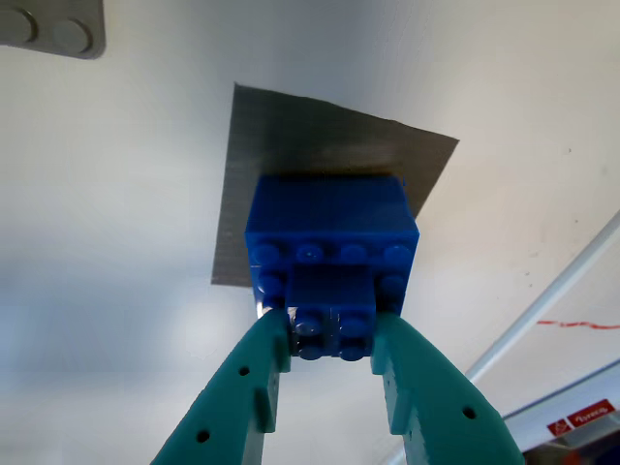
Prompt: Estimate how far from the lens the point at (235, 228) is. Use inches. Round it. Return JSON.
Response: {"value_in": 3}

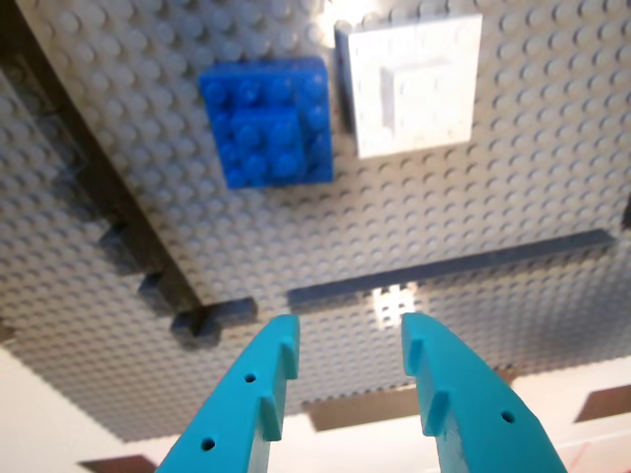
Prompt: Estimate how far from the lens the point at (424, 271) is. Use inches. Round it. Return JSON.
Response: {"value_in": 6}

